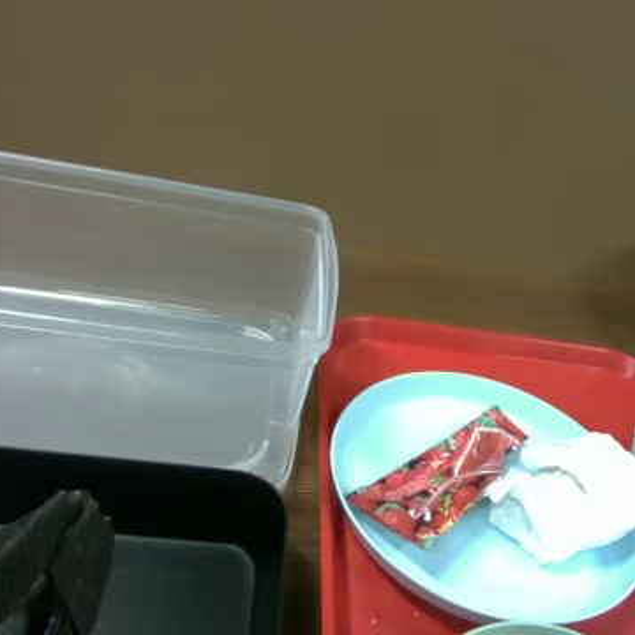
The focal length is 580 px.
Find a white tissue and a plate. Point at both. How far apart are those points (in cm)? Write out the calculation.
White tissue: pixel (568, 501), depth: about 30.5 cm
Plate: pixel (475, 574), depth: about 29.1 cm
Gap across the image: about 6.1 cm
Depth gap = 30.5 - 29.1 = 1.4 cm
Total distance = sqrt(gap across the image^2 + depth gap^2) = sqrt(6.1^2 + 1.4^2) = 6.3 cm
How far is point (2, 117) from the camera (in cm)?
52.5
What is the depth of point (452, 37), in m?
0.53
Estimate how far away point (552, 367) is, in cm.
49.1
